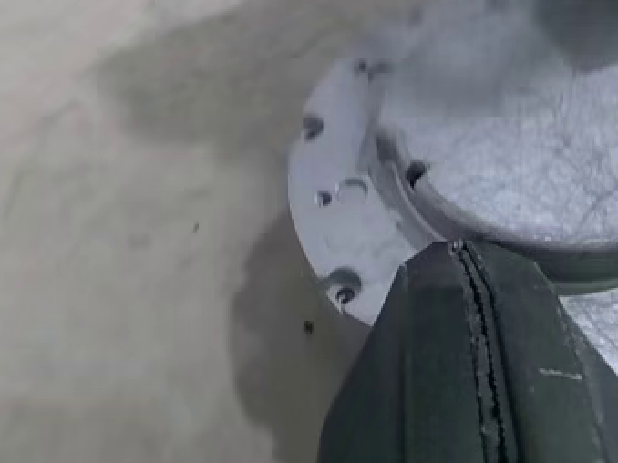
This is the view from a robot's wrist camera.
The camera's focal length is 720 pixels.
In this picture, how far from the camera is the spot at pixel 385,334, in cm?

7.4 cm.

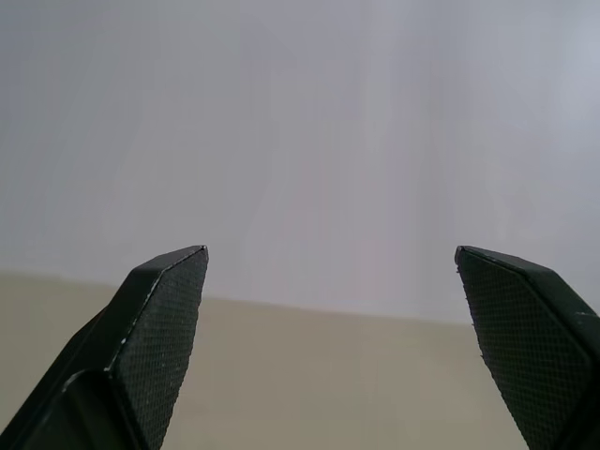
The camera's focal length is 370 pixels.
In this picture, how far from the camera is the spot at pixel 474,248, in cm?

10.0 cm.

